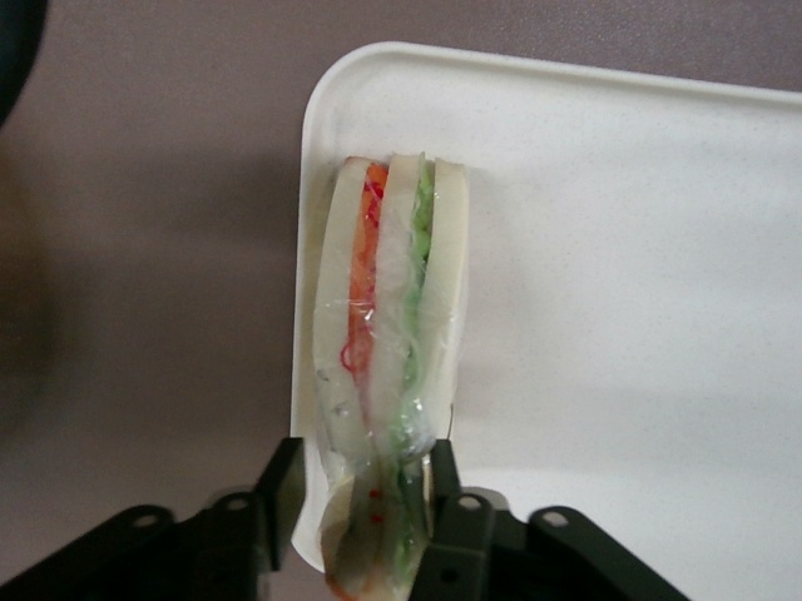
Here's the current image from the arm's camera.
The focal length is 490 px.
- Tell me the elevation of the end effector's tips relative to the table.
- 73 mm
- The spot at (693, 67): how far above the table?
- 0 mm
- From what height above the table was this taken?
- 204 mm
